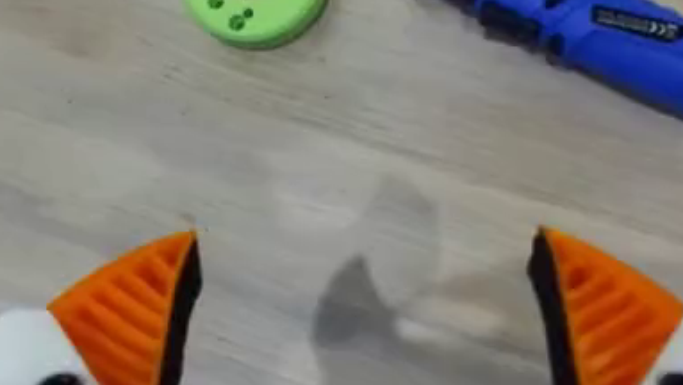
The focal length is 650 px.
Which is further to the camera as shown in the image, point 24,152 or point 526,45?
point 24,152

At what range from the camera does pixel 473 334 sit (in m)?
0.372

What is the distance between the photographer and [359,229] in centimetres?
38.9

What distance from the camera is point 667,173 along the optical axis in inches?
14.46

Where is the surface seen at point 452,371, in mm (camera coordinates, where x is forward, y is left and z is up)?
(372, -64, -104)

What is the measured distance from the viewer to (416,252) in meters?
0.383

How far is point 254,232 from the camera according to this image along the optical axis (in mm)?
399

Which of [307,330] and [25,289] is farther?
[25,289]

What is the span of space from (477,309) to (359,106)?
5.51 inches

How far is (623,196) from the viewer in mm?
369

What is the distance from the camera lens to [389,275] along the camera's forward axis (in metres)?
0.383

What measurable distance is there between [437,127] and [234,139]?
12.5cm

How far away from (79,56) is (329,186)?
18.6 cm

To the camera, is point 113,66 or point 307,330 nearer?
point 307,330

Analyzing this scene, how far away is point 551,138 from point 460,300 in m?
0.108

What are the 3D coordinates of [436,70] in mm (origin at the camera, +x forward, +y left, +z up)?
(394, -57, 73)

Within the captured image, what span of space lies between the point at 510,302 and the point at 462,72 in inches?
5.47

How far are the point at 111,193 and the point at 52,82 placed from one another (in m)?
0.085

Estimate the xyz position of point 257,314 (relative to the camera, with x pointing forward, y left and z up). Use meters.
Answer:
(0.392, 0.050, -0.074)

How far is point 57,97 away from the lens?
0.429 m

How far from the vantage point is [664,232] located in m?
0.364
